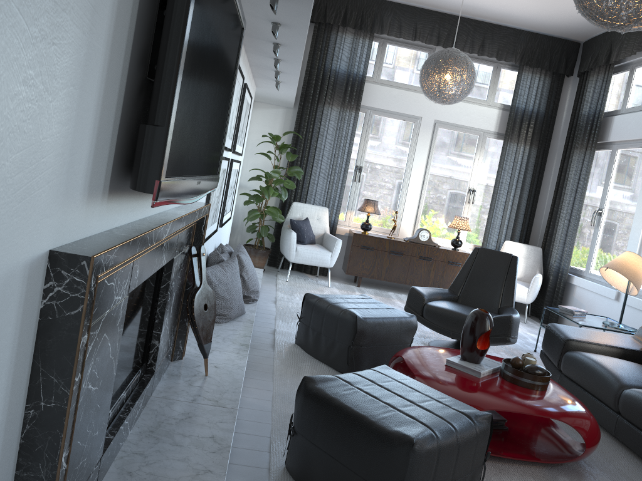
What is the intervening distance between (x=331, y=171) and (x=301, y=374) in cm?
358

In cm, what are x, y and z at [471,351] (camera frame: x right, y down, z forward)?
(78, 69, 288)

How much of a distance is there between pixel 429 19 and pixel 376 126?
4.44 ft

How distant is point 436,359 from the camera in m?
2.96

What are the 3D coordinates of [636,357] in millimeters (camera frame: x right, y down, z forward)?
(2100, 930, 3696)

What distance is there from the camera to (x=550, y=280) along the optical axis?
6227 mm

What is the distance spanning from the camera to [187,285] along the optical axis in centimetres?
262

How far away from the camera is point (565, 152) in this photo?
21.4ft

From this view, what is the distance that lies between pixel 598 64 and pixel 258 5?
190 inches

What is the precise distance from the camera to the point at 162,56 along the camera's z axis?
49.9 inches

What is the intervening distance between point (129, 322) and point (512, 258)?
3.49 meters

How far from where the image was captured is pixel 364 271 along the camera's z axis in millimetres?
6280

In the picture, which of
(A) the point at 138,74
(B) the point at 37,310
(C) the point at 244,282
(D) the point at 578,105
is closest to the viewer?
(B) the point at 37,310

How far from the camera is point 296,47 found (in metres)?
3.36

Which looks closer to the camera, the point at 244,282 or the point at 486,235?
the point at 244,282

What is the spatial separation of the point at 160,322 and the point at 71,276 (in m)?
1.24

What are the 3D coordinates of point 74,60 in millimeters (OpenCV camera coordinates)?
(-426, -274, 962)

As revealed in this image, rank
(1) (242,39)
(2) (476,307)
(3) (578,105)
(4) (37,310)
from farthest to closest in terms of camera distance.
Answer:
(3) (578,105)
(2) (476,307)
(1) (242,39)
(4) (37,310)

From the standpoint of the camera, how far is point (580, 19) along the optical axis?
589cm

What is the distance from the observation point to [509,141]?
6.65m

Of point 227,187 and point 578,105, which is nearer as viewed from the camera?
point 227,187

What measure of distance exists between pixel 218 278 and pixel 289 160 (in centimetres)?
267

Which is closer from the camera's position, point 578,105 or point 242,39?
point 242,39
